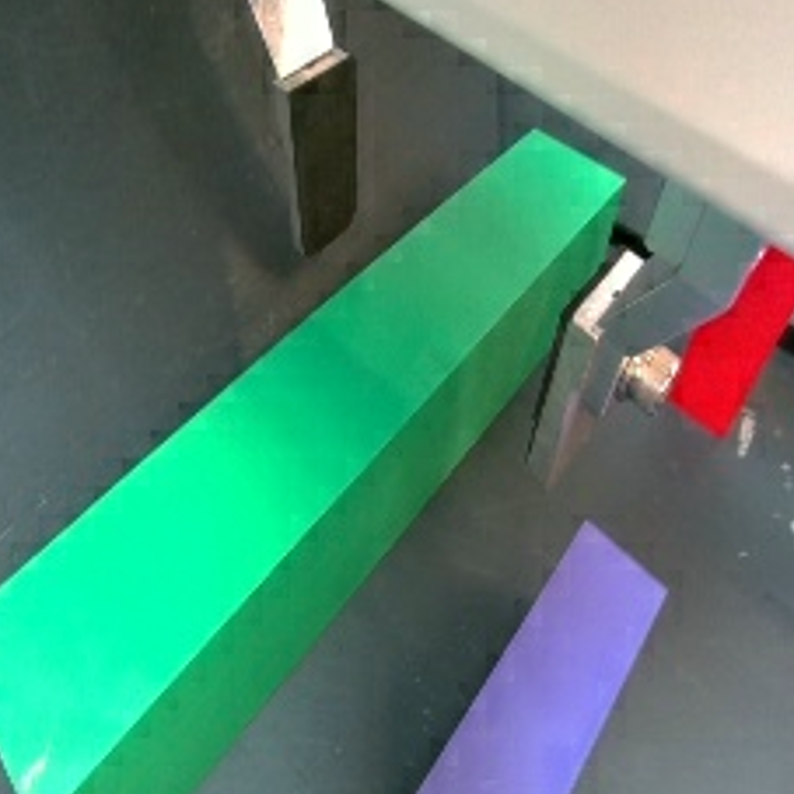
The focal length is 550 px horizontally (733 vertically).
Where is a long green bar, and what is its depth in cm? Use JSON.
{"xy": [117, 669], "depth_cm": 9.8}
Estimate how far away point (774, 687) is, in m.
0.137
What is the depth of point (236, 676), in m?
0.116
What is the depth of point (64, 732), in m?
0.093
